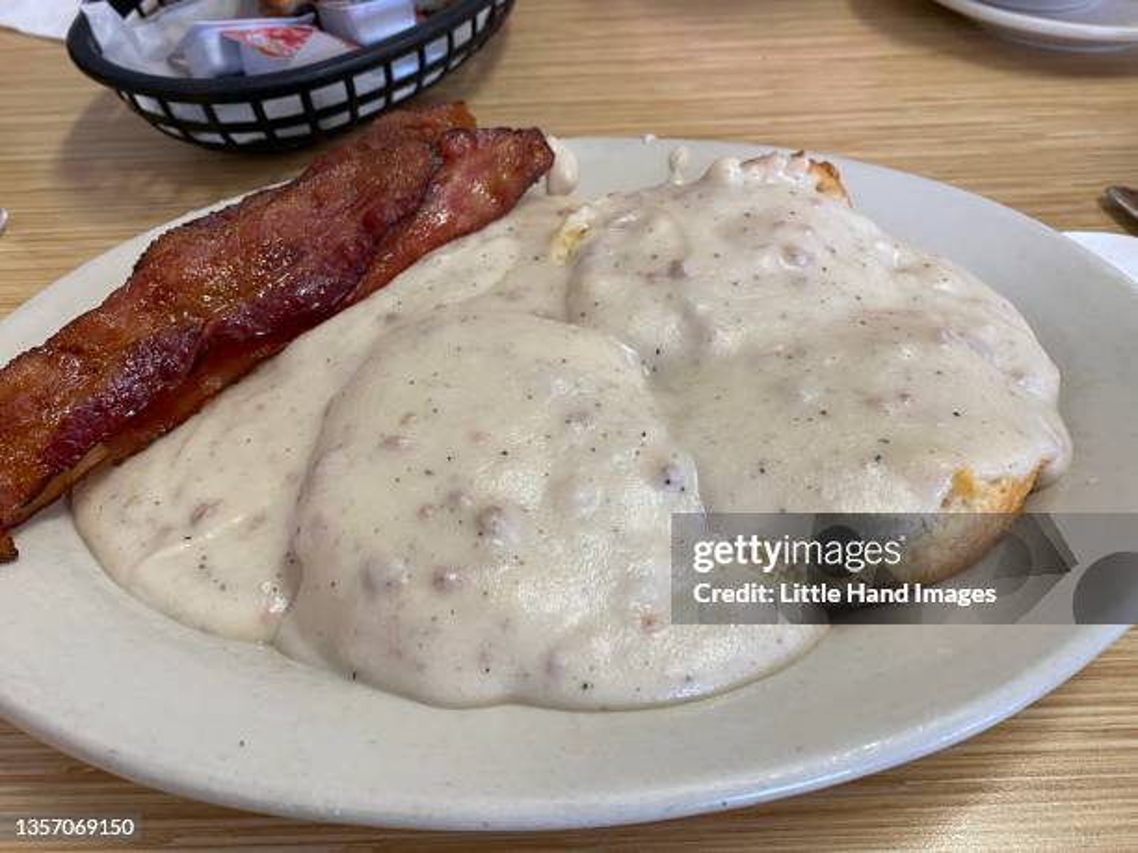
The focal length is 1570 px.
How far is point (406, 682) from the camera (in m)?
0.306
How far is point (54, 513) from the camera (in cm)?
35.0
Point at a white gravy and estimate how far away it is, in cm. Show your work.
Pixel: (573, 439)
Edges: (112, 573), (1019, 320)
Apparent size = sqrt((1019 - 112)^2 + (573 - 320)^2) = 942 px
Physical size: about 20.0 cm
Distance from the camera = focal length * physical size / apparent size = 1570 * 20.0 / 942 = 33.3 cm
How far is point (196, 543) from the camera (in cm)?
33.3
